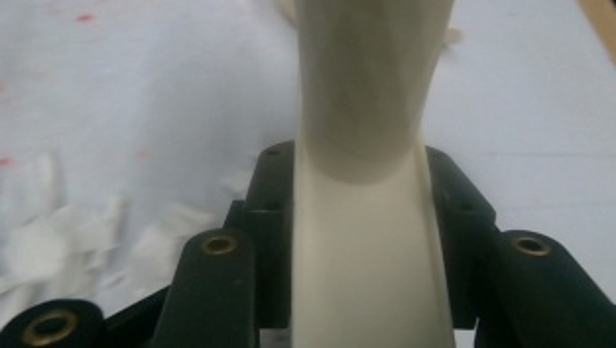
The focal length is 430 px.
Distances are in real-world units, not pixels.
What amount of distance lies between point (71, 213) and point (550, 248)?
13.2 centimetres

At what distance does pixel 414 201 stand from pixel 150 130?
10.8cm

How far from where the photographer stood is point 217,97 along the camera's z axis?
6.85 inches

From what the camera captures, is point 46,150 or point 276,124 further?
point 276,124

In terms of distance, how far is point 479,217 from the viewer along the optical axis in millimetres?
81

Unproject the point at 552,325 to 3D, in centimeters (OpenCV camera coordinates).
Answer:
(3.2, 2.0, 5.6)

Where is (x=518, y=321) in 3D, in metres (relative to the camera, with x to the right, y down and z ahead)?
(0.030, 0.021, 0.060)

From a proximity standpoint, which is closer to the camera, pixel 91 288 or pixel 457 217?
pixel 457 217

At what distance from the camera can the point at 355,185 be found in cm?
9.2

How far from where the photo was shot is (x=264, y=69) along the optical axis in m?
0.188

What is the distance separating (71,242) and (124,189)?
2.3 centimetres

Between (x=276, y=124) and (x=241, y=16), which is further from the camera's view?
(x=241, y=16)

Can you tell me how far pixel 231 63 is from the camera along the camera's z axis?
0.603 ft

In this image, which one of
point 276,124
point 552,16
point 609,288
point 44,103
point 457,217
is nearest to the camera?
point 457,217

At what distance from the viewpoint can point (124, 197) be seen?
0.471 ft

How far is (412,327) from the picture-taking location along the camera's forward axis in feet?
0.237

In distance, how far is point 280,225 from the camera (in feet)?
0.267

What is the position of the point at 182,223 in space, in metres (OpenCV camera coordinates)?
(-0.043, 0.017, 0.146)

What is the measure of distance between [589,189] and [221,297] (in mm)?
232

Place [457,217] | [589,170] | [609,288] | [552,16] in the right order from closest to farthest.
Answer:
[457,217] → [609,288] → [589,170] → [552,16]

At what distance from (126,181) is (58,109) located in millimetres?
36

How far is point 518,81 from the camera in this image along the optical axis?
0.249 metres

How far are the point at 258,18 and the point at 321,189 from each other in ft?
0.451
